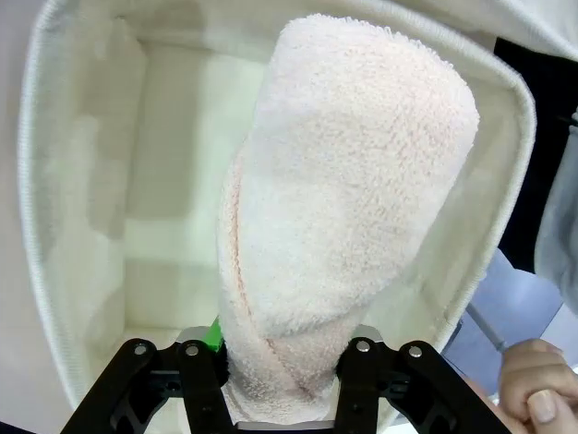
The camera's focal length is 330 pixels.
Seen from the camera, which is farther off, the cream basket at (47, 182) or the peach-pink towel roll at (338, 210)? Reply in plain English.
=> Looks like the cream basket.
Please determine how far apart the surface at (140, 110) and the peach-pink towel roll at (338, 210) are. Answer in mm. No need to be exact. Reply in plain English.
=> Just about 176 millimetres.
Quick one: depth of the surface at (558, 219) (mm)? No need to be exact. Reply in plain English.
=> Roughly 303 millimetres.
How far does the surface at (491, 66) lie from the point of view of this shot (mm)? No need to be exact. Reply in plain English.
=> 118 millimetres.
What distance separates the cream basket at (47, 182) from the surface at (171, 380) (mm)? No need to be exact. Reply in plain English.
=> Just about 90 millimetres.
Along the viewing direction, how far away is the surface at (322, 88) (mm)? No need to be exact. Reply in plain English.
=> 78 millimetres.
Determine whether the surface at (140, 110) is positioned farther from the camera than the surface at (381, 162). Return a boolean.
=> true
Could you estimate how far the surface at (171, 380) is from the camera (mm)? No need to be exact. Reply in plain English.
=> Estimated at 97 millimetres.
